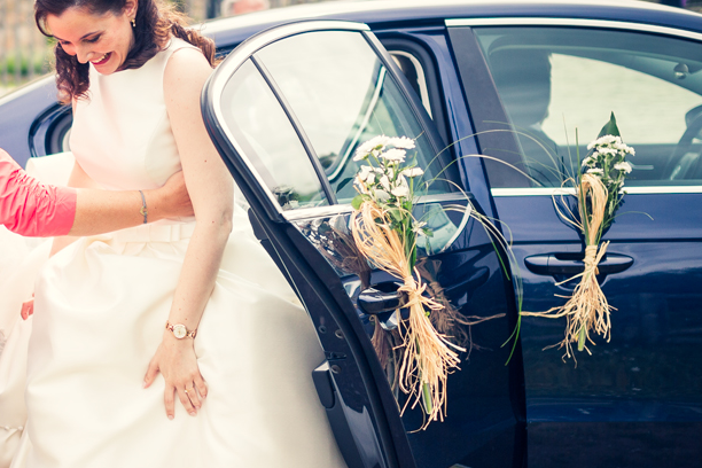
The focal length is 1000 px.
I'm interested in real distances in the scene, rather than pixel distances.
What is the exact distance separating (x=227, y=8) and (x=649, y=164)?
387 cm

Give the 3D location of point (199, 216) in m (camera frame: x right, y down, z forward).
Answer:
(-0.34, -0.04, 2.24)

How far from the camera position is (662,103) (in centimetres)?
318

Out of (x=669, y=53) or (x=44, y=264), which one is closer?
(x=44, y=264)

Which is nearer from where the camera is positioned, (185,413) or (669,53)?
(185,413)

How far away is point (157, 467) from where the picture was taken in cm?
218

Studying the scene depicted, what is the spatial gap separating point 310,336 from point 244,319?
20cm

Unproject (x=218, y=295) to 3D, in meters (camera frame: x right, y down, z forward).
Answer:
(-0.31, 0.14, 2.28)

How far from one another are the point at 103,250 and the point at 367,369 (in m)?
0.74

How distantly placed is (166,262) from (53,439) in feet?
1.60

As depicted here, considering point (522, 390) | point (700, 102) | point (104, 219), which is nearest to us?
point (104, 219)

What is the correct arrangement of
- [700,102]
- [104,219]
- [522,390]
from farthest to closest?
[700,102] → [522,390] → [104,219]

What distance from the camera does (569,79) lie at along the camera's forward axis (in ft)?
9.92

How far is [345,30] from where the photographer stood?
2627 millimetres

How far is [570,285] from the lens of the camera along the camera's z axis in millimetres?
2622

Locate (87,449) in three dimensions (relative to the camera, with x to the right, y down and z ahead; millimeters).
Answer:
(-588, 481, 2161)

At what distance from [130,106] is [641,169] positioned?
153cm

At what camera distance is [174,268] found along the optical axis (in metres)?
2.30

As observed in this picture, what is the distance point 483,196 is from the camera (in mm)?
2708

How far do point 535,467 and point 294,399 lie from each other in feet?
2.47

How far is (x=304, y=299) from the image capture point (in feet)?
6.95

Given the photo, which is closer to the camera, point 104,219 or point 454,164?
point 104,219

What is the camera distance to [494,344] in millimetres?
2520
